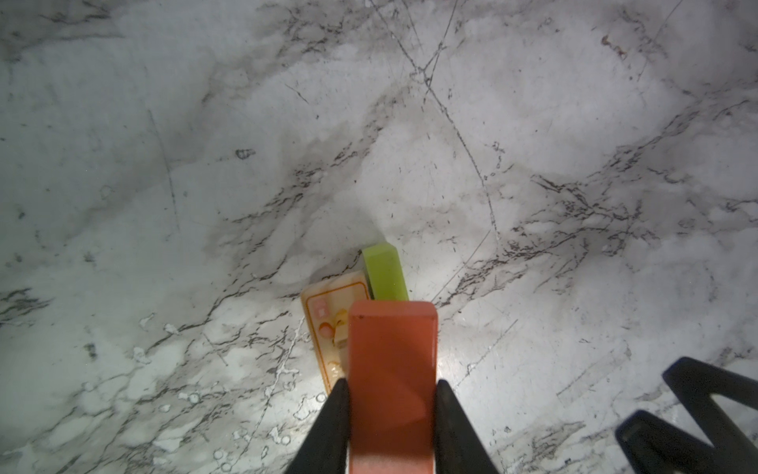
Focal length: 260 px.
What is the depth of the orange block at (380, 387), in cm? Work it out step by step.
Actual span ~ 2.8 cm
Edges: (349, 387), (435, 387)
Span in pixels = 435 - 349 = 86 px
Distance from the camera = focal length * actual span / span in pixels = 260 * 2.8 / 86 = 8.5 cm
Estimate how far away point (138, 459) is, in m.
0.136
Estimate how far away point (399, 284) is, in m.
0.118
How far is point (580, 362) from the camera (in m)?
0.171
